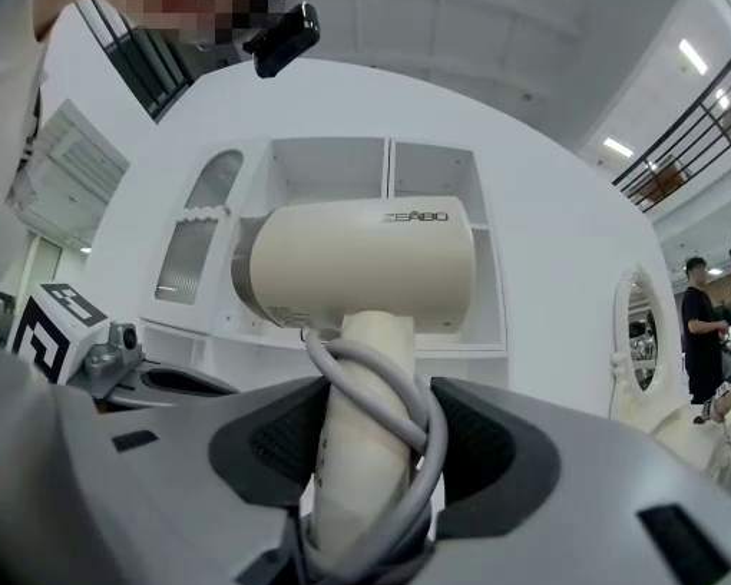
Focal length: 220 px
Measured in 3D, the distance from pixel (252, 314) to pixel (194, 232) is 12 inches.
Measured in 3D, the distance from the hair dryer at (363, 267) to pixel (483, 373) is 23 inches.
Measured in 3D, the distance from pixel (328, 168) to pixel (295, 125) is 18 inches.
